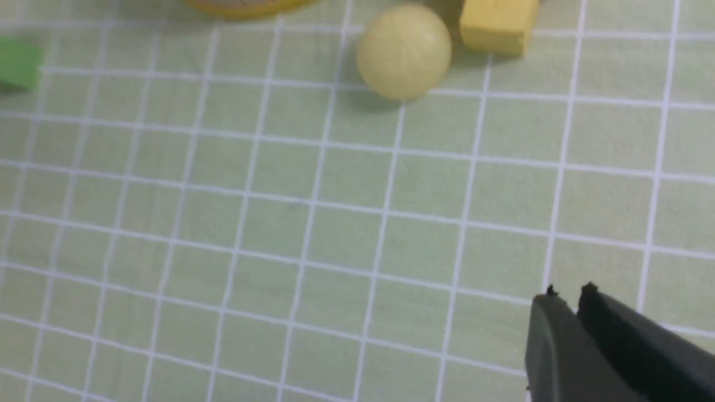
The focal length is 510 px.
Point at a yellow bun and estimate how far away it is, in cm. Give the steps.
Location: (405, 42)
Edges: (363, 79), (445, 25)
Span in pixels = √((445 − 363)² + (79 − 25)²) = 98 px
Actual span ≈ 5.6 cm
Depth = focal length × actual span ÷ span in pixels = 510 × 5.6 ÷ 98 = 29.1 cm
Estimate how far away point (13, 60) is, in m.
0.409
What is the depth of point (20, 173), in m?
0.425
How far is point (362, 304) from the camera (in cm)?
32.2
